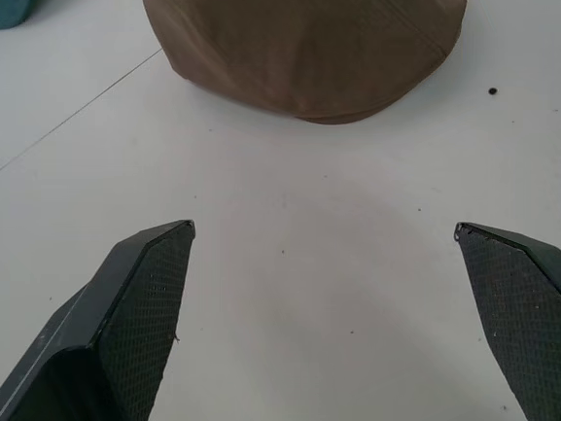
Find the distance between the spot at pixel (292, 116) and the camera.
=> 260mm
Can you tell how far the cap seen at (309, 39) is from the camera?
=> 223mm
